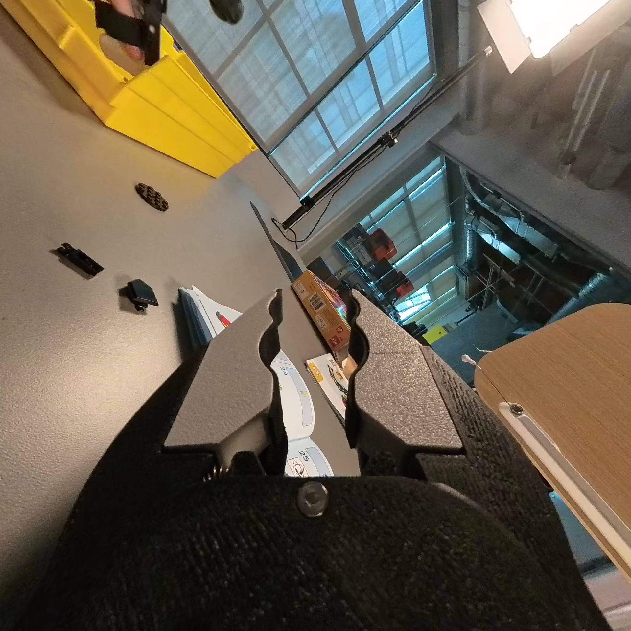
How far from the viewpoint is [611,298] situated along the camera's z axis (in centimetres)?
300.0

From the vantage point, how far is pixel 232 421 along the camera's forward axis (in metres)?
0.07

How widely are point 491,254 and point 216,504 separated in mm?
5845

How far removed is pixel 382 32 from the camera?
257.3cm

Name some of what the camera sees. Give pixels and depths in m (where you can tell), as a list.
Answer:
- yellow bin (164,102): 0.301 m
- lego box (322,307): 0.458 m
- black round plate (151,197): 0.265 m
- grey table (68,341): 0.125 m
- open instruction booklet (297,403): 0.220 m
- light stand (375,150)

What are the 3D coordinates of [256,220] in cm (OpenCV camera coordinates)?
(-13.3, -21.7, 60.1)

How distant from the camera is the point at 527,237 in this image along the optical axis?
3309mm

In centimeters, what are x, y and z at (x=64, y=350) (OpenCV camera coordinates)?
(-11.5, 1.6, 12.2)

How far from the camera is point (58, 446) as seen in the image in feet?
0.33

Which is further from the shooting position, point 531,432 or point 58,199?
point 531,432

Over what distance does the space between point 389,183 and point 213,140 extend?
3.63 meters

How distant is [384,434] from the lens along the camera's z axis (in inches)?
2.60

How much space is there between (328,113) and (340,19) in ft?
2.31

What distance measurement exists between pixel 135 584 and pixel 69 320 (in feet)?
0.45

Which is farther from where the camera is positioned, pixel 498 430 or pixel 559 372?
pixel 559 372

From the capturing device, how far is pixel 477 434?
0.213 feet

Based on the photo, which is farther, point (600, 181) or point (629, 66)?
point (600, 181)

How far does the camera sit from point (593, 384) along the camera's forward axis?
0.998 feet
